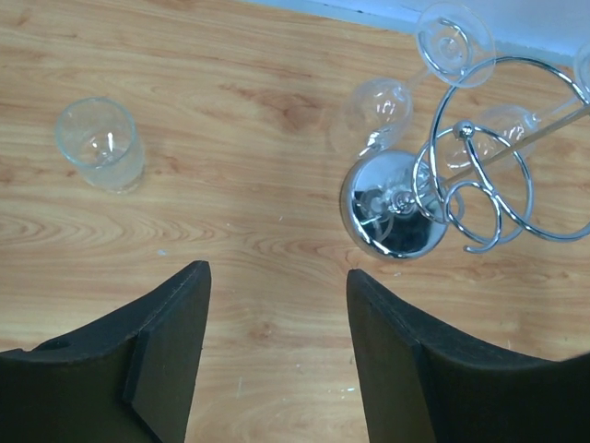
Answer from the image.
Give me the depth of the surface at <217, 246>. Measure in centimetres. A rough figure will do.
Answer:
46 centimetres or so.
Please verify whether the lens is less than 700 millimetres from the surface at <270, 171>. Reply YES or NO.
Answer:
YES.
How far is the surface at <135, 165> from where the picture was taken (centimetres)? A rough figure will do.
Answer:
40 centimetres or so.
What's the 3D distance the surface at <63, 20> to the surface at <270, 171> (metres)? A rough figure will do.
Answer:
Straight line: 0.31 metres.
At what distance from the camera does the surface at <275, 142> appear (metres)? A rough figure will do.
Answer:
Roughly 0.50 metres from the viewpoint.
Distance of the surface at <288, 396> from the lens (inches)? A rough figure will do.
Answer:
The camera is 18 inches from the surface at <288, 396>.
